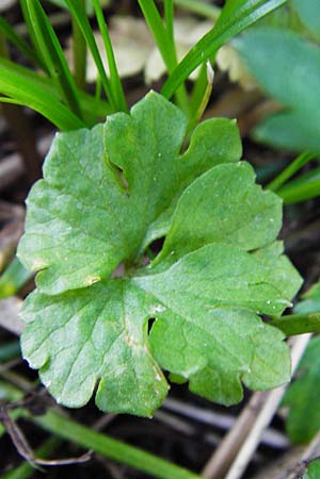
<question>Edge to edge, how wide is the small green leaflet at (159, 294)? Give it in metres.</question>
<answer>The small green leaflet at (159, 294): about 0.040 metres.</answer>
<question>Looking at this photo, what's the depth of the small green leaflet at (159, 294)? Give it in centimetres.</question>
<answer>That's 13.5 centimetres.</answer>
